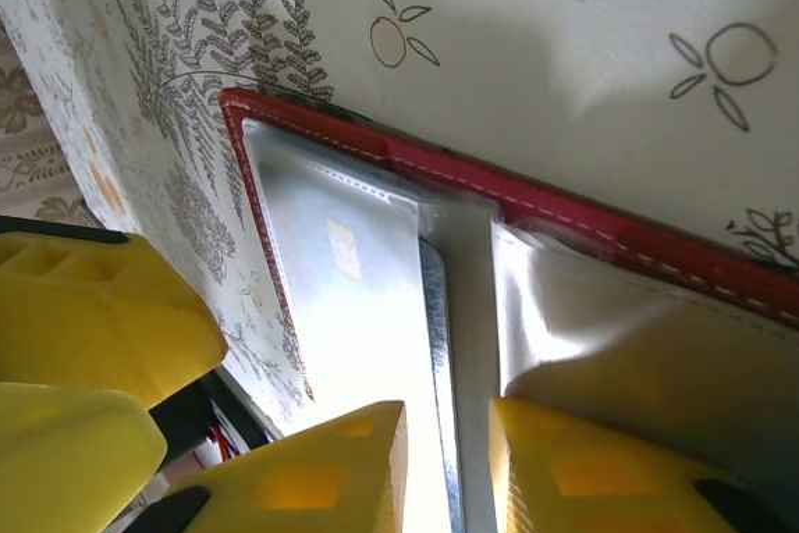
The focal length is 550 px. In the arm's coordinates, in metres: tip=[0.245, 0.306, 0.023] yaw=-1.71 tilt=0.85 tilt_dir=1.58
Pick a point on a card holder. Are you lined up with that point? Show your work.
Card holder: at (663, 238)
Going straight down, the gripper lands at: (476, 404)
Gap right in the image ≈ 0.024 m
Gap up in the image ≈ 0.045 m
Image right, in the arm's axes = (cos(yaw), sin(yaw)) = (cos(-1.71), sin(-1.71)) = (-0.139, -0.990)
Image up, in the arm's axes = (-sin(yaw), cos(yaw)) = (0.990, -0.139)
Move = gap right × image right + gap up × image up = 0.024 × (-0.139, -0.990) + 0.045 × (0.990, -0.139) = (0.041, -0.030) m
Goal = tip + move = (0.245, 0.306) + (0.041, -0.030) = (0.286, 0.276) m
Length of the move = √(0.041² + (-0.030)²) = 0.051 m
Lined up (within 0.02 m)? 0.051 ≥ 0.02, so no
